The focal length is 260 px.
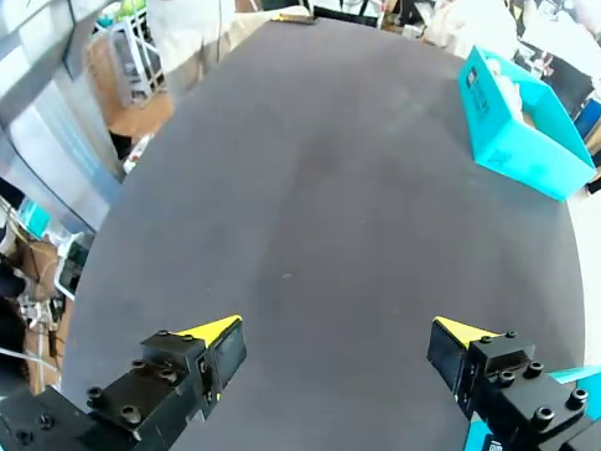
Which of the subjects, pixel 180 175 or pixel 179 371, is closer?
pixel 179 371

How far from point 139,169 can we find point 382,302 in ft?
1.54

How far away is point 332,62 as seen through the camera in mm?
570

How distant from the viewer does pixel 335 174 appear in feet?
1.34

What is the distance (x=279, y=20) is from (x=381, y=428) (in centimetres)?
110.4

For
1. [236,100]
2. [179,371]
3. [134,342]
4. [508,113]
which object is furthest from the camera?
[236,100]

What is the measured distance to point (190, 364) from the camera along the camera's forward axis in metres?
0.07

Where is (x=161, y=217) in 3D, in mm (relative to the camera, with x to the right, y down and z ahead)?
(-221, -13, 372)

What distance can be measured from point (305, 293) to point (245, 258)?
3.63 inches

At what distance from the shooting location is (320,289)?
329 mm

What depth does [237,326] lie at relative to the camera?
10.8 cm

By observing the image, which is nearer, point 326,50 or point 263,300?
point 263,300

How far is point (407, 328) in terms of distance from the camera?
0.993 feet

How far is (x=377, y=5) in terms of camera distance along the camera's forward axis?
964mm

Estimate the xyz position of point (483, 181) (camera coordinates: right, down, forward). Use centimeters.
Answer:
(35.4, -8.8, 41.3)

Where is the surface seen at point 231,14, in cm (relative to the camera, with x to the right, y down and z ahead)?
(-33.3, -87.8, 80.5)

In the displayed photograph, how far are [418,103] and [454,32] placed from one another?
2.438 feet

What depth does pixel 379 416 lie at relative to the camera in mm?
252

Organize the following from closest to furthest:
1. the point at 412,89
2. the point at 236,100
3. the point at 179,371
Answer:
the point at 179,371 < the point at 236,100 < the point at 412,89

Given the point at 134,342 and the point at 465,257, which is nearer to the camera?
the point at 134,342

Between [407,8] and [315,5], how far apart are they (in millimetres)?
1320

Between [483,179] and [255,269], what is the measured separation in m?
0.45

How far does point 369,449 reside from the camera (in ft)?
0.76
